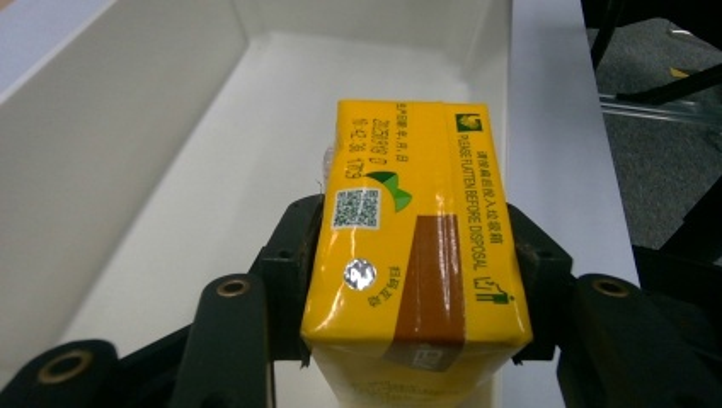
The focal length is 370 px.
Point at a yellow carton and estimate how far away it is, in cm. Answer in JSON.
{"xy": [418, 327], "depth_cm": 6.8}
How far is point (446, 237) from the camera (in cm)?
7.8
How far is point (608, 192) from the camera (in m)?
0.208
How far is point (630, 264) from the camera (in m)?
0.185
